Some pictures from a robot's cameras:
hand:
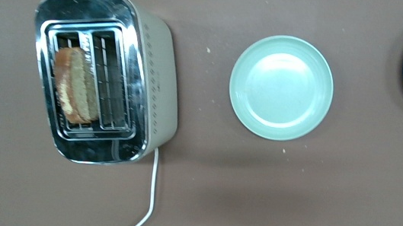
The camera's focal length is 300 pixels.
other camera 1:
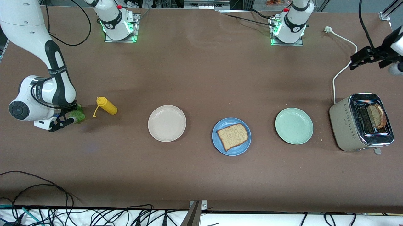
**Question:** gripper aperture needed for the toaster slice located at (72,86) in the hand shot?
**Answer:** Just about 5.2 cm.

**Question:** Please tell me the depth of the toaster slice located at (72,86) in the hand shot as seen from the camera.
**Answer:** About 38.7 cm from the camera.

